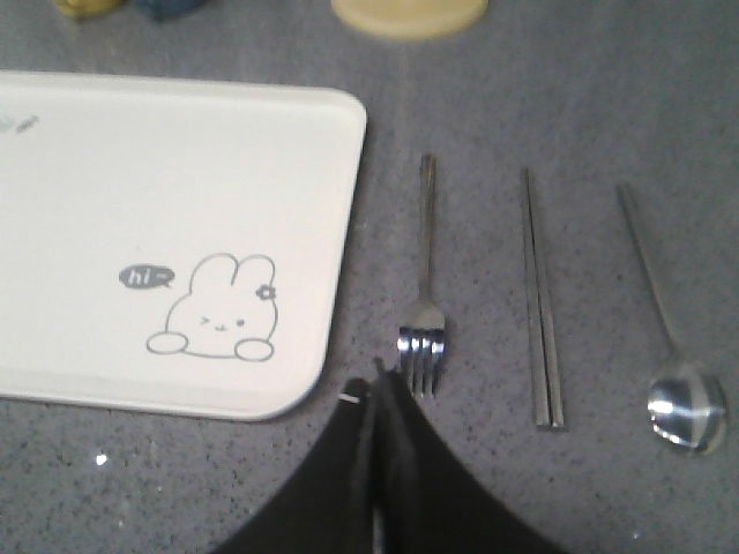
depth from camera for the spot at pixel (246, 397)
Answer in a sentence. Its depth is about 28.4 cm.
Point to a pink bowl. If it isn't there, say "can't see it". can't see it
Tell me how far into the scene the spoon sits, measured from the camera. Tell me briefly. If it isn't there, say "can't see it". 30.0 cm from the camera.
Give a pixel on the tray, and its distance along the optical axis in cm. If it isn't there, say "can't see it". (94, 174), 38.6 cm
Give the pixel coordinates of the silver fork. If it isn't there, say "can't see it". (425, 287)
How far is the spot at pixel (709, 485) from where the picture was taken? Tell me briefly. 25.7 cm or so.
